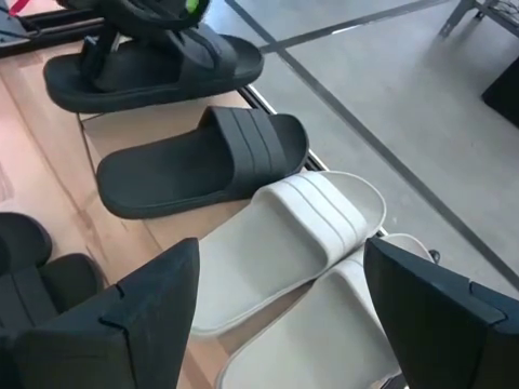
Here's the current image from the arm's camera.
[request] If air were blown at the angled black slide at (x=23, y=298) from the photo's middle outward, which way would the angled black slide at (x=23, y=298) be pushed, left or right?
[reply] left
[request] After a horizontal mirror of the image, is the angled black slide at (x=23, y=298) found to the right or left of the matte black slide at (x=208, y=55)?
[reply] right
